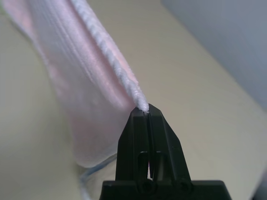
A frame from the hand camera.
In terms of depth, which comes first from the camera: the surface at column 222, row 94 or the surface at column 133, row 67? The surface at column 133, row 67.
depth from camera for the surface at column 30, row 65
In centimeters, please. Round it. Approx. 41 cm.
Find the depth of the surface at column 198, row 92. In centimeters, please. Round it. Approx. 61 cm.
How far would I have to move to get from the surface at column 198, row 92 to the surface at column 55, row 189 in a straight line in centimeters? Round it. Approx. 53 cm.
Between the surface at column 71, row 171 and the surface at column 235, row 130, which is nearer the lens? The surface at column 71, row 171.
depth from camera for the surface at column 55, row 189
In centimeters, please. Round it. Approx. 32 cm.
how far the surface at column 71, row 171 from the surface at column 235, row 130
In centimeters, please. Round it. Approx. 56 cm.
